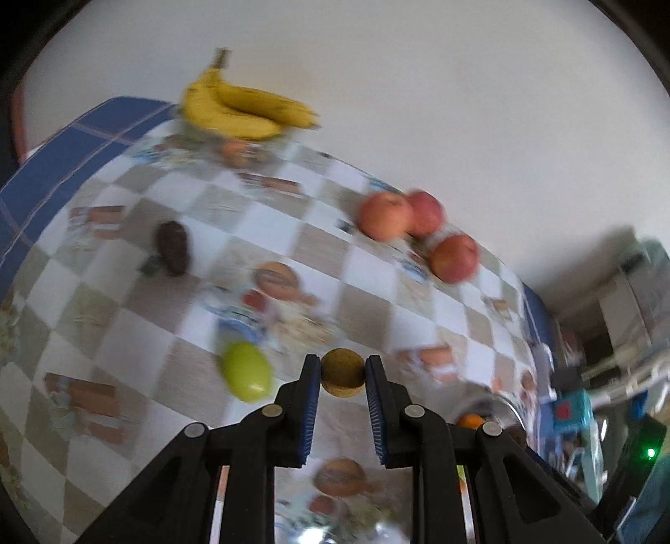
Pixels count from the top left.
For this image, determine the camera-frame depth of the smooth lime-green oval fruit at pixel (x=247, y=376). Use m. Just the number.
0.176
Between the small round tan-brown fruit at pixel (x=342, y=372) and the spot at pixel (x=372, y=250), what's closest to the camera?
small round tan-brown fruit at pixel (x=342, y=372)
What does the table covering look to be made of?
Printed fabric or vinyl
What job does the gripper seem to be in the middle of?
Picking up fruit
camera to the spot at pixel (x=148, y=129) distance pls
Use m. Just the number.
0.278
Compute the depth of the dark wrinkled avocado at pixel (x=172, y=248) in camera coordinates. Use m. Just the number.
0.200
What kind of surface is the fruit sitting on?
It's on a table with a checkered, seashell-print cloth that has a blue border.
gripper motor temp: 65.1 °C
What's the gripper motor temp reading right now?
65.1 °C
